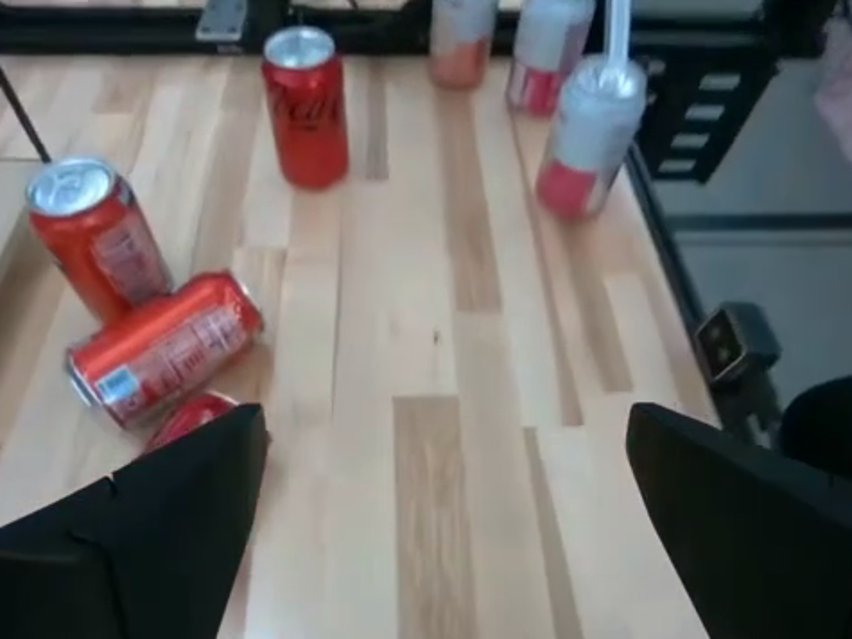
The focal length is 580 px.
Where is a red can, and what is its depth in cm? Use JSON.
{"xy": [304, 63], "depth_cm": 44.2}
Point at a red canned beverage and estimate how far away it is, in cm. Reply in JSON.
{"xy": [212, 397], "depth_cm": 34.3}
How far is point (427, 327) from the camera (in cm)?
45.2
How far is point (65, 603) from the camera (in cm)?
5.2
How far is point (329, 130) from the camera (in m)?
0.488
